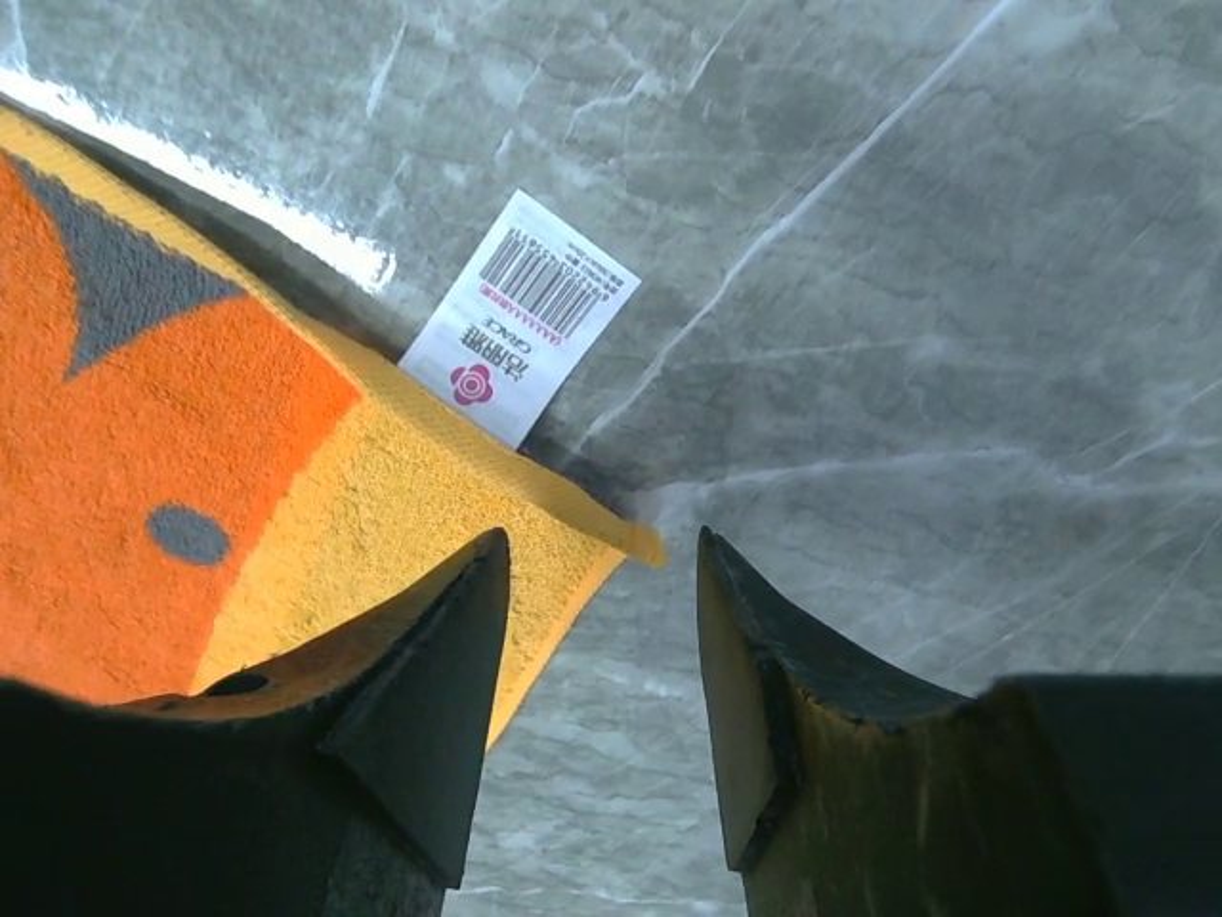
Check the length of the white label.
a. 7.5 cm
b. 19.0 cm
c. 11.9 cm
d. 4.7 cm
d

Would a ruler show the white label as wider than 1 cm?
a. Yes
b. No
a

Which lies at the greater depth: the white label or the towel?
a. the white label
b. the towel
b

